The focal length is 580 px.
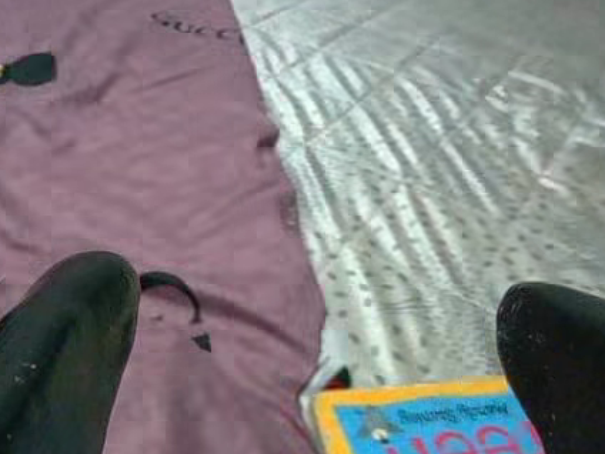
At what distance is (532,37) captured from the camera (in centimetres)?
79.6

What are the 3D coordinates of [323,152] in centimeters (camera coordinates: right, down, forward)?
(1.7, -6.4, 50.9)

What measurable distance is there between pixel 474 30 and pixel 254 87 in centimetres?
38.9

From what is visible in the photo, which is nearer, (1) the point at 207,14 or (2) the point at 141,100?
(2) the point at 141,100

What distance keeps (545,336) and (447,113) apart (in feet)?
1.746

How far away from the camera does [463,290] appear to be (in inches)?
15.80

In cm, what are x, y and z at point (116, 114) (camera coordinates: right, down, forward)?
(-14.9, -8.9, 46.2)

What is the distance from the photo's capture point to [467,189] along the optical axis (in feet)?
1.621

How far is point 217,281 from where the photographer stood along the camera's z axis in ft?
1.086

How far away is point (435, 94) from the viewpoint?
623 mm

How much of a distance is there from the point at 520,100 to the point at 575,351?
2.008 feet

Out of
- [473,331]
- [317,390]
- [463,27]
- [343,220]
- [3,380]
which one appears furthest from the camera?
[463,27]

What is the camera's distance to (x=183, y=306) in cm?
31.9

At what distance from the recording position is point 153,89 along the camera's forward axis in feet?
1.627

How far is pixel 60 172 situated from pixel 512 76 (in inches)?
20.40

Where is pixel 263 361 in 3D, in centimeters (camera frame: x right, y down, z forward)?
(-2.1, 7.1, 30.1)

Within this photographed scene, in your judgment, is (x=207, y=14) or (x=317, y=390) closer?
(x=317, y=390)

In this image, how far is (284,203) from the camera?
39.7 cm

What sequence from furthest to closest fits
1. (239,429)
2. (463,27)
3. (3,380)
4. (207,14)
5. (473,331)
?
(463,27), (207,14), (473,331), (239,429), (3,380)

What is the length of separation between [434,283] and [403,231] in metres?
0.054

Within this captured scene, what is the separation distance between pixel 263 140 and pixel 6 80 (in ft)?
0.739

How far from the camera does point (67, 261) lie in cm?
9.4

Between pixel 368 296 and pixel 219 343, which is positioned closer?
pixel 219 343
